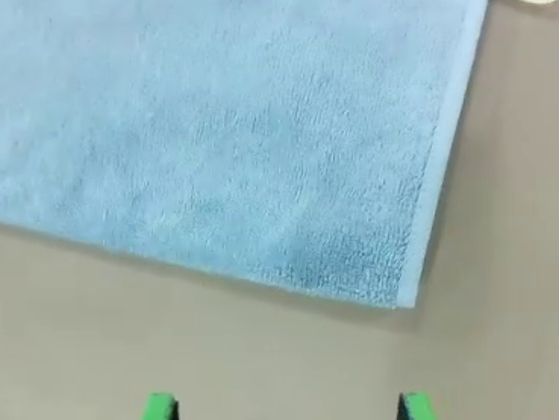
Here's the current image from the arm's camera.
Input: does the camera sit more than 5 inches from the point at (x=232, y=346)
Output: Yes
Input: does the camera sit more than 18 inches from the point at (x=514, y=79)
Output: No
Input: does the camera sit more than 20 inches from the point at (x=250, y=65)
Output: No
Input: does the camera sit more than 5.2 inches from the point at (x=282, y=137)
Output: Yes
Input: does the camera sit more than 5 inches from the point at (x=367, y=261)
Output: Yes
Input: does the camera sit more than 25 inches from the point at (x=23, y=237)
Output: No
